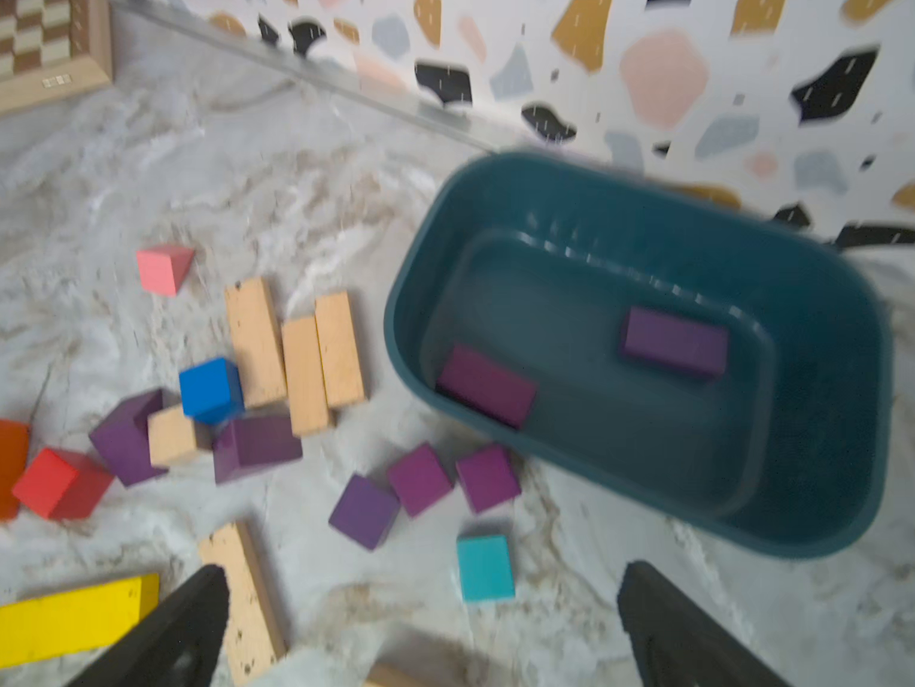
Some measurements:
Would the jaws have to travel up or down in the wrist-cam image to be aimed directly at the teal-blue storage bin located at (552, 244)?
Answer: Up
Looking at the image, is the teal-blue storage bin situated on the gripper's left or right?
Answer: Right
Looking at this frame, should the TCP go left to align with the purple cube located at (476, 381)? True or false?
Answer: False
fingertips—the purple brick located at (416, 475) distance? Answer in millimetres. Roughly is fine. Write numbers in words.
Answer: One hundred thirty-three millimetres
